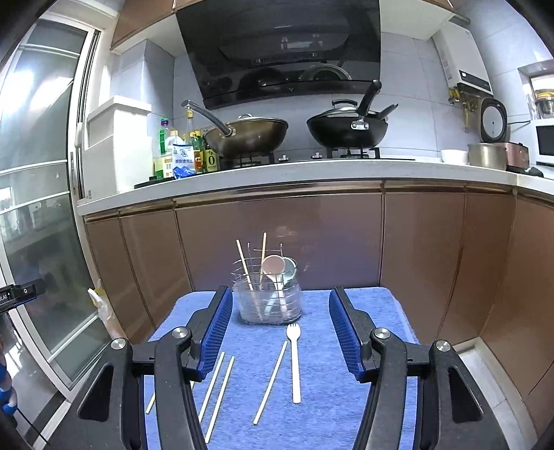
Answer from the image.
Quick one: the spot at pixel [196, 390] or the spot at pixel [302, 83], which is farther out from the camera? -> the spot at pixel [302, 83]
distance camera the spot at pixel [149, 262] -> 62.8 centimeters
Determine whether the spot at pixel [136, 318] or the spot at pixel [270, 81] is closer to the camera. -> the spot at pixel [136, 318]
I'm checking: the spot at pixel [277, 209] further than 90 centimeters from the camera? -> no
How far into the scene is the spot at pixel [283, 135], counting from the camera? -> 75.6 centimeters
Work out how far the spot at pixel [149, 262] is from the spot at pixel [196, 390]. -> 48.3 centimeters
